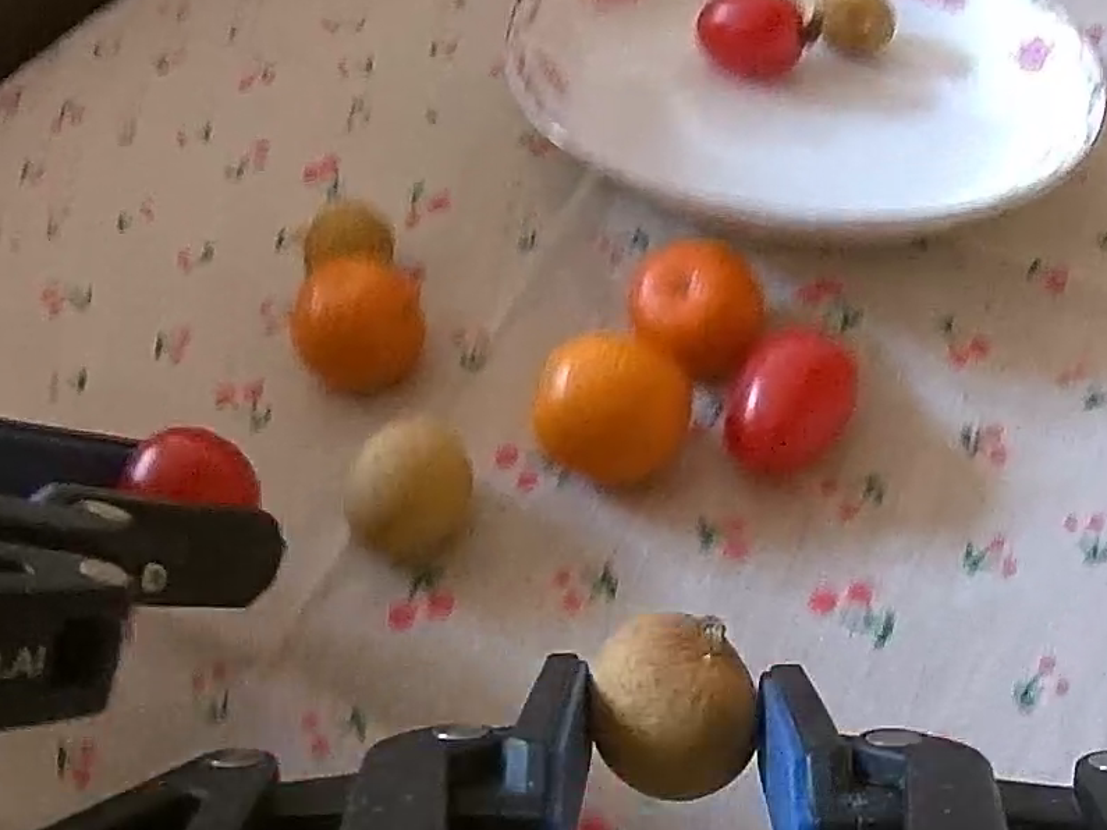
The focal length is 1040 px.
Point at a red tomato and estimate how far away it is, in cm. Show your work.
Location: (795, 392)
Opposite edges: (763, 473), (821, 334)
Size in the image = √((821 − 763)² + (473 − 334)²) = 151 px
Physical size ≈ 3.4 cm
Distance from the camera = focal length × physical size ÷ size in the image = 1040 × 3.4 ÷ 151 = 23.4 cm
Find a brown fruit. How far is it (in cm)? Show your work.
Location: (671, 687)
Opposite edges: (673, 614), (673, 798)
Size in the image = 798 − 614 = 184 px
Physical size ≈ 2.5 cm
Distance from the camera = focal length × physical size ÷ size in the image = 1040 × 2.5 ÷ 184 = 14.1 cm
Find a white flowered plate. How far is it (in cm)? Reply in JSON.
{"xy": [989, 96], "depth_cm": 31.9}
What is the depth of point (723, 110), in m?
0.319
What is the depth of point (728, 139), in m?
0.310
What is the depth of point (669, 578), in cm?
22.7
